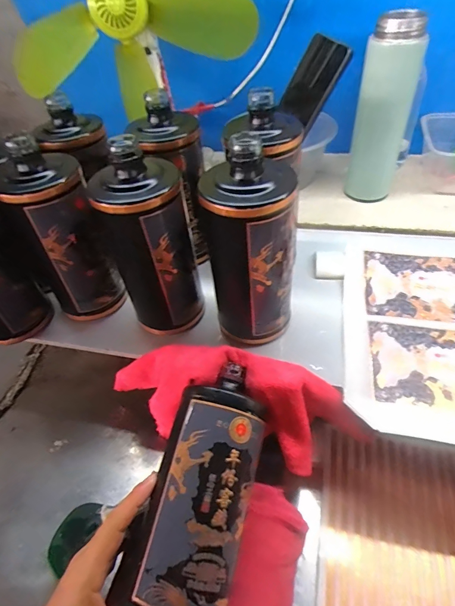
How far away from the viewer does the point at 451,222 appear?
1.588 ft

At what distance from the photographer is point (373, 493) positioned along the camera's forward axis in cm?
38.6

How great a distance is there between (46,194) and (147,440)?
0.957ft

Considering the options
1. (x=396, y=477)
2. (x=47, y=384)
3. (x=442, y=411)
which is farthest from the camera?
(x=47, y=384)

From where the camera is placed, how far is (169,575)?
24.4 centimetres

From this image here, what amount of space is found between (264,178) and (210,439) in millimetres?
209

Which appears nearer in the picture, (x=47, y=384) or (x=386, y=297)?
(x=386, y=297)

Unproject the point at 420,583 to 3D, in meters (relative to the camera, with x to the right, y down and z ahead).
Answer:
(0.176, 0.256, 0.332)

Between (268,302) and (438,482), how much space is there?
27.0cm

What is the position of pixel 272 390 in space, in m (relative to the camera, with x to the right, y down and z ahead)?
(0.040, 0.078, 0.321)

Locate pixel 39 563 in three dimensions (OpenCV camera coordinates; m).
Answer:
(-0.187, 0.259, 0.362)

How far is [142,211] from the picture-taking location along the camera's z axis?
0.295 m

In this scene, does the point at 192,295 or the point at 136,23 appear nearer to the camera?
the point at 192,295

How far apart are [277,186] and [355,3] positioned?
1.293 ft

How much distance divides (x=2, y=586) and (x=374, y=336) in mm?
438

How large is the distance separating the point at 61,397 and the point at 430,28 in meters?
0.707

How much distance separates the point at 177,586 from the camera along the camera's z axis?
241 millimetres

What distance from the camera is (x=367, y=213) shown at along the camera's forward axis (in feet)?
1.689

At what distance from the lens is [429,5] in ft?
1.547

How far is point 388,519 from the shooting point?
1.211ft

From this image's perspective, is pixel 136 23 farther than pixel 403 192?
No

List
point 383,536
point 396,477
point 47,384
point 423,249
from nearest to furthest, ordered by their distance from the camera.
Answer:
point 383,536 < point 396,477 < point 423,249 < point 47,384

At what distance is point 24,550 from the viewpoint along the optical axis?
365 millimetres
